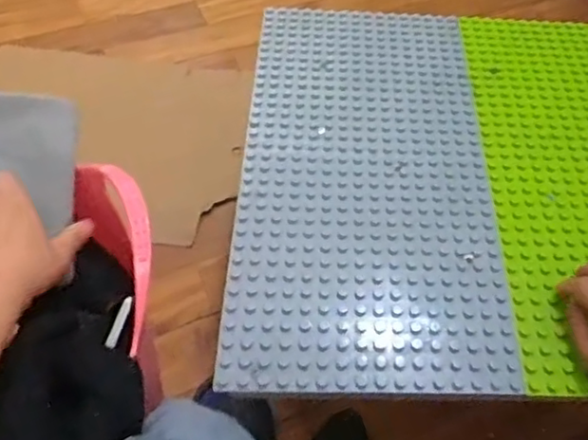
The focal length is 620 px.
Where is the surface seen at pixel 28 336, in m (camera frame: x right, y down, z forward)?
(-0.195, 0.085, 0.491)

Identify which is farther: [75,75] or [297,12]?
[75,75]

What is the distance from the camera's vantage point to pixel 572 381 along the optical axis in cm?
50.7

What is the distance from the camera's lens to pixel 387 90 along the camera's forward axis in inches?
27.90

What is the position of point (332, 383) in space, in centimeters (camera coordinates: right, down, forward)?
(3.3, 13.3, 51.5)

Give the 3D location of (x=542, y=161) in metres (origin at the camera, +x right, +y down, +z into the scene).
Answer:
(0.270, -0.063, 0.648)

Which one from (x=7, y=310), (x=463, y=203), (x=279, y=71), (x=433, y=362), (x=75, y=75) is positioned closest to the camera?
(x=7, y=310)

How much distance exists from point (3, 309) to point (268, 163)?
28.9 cm

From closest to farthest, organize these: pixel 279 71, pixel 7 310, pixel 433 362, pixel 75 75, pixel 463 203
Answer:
1. pixel 7 310
2. pixel 433 362
3. pixel 463 203
4. pixel 279 71
5. pixel 75 75

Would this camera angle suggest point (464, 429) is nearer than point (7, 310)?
No

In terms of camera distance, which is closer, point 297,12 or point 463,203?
point 463,203

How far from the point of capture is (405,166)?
641 millimetres

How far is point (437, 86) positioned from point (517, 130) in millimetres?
109

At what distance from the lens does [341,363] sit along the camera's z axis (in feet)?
1.719

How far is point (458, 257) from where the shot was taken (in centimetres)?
58.0

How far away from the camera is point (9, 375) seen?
462mm

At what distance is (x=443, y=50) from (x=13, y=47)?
0.822 m

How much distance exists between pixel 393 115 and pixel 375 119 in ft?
0.073

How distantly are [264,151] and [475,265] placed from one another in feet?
0.808

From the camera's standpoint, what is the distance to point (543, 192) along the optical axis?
24.44 inches

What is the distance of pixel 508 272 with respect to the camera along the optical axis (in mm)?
575

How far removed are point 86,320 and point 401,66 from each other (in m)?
0.451

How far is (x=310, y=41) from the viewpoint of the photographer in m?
0.762
